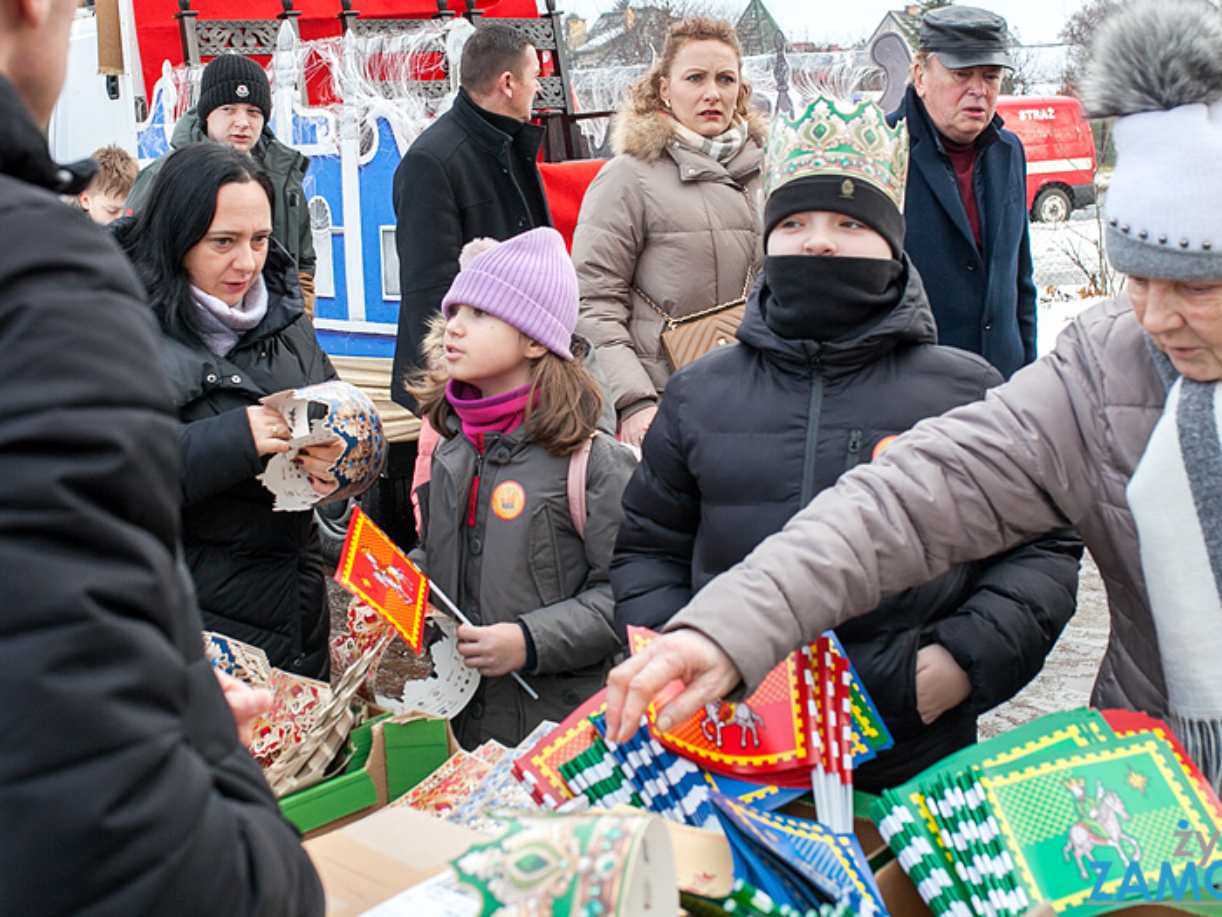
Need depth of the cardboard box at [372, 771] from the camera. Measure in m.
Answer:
Roughly 2.05 meters
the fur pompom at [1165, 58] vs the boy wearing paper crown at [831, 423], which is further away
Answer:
The boy wearing paper crown
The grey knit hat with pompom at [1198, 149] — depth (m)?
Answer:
Roughly 1.61 meters
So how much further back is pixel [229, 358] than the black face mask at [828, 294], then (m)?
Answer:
Roughly 0.50 meters
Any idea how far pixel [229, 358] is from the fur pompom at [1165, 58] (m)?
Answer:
Roughly 1.50 meters
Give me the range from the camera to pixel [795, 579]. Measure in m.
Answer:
Roughly 1.66 meters
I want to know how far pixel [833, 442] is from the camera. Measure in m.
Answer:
Roughly 2.06 meters
